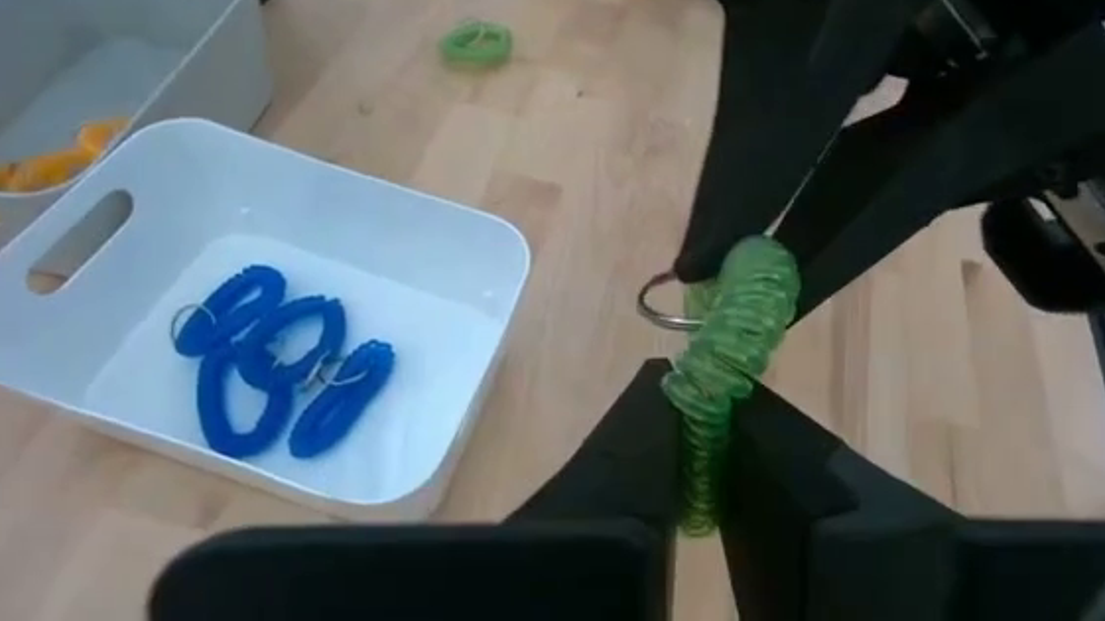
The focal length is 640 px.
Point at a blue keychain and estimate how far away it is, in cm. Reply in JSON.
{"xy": [333, 413], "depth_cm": 30.1}
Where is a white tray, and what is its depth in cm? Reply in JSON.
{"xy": [237, 204], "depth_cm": 33.3}
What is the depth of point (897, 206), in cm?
10.5
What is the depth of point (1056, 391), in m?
0.391
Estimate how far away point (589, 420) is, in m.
0.330
